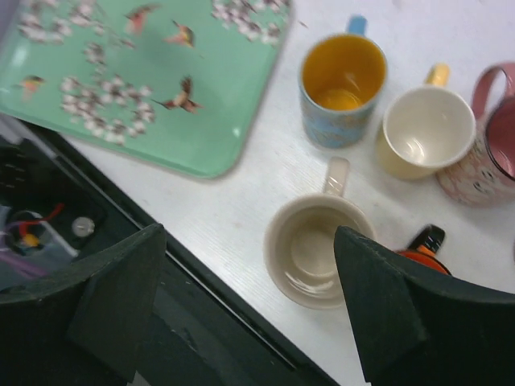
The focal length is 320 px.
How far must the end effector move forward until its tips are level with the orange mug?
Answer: About 6.9 centimetres
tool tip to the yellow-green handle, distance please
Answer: About 27.5 centimetres
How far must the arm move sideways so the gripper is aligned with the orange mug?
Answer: 16.1 centimetres right
